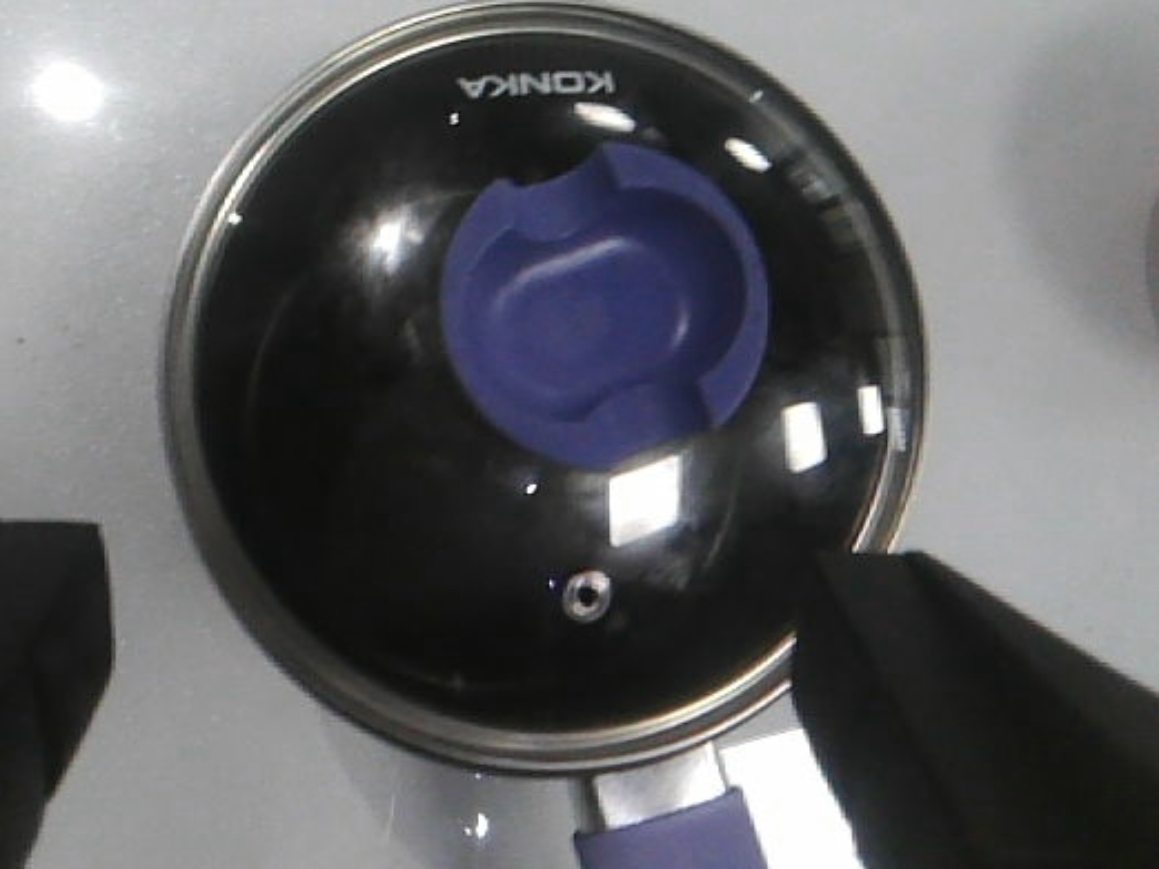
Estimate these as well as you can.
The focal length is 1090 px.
the knob width, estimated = 0.060 meters
true width of the lid = 0.149 meters
